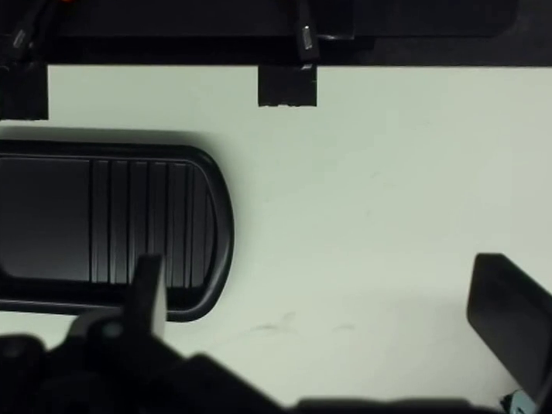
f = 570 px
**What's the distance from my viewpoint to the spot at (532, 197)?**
503 mm

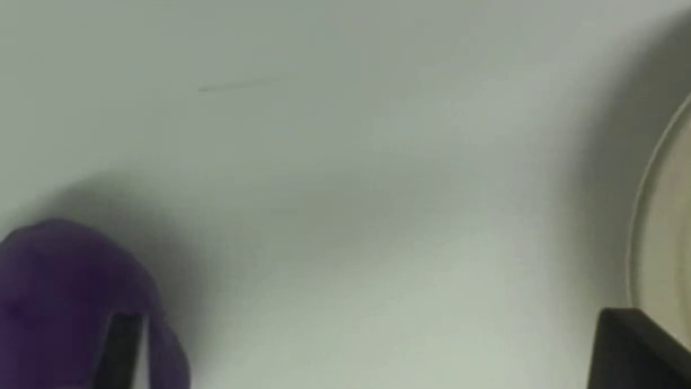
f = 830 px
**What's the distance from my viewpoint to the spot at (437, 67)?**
283 mm

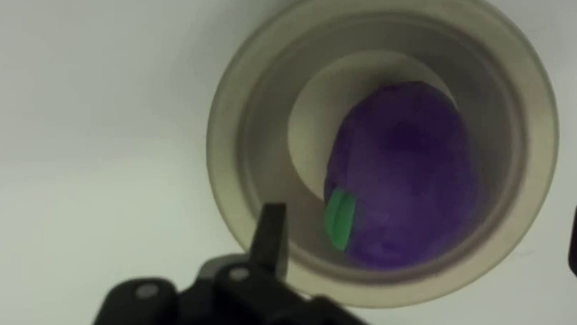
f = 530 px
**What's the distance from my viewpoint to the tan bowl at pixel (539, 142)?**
235 mm

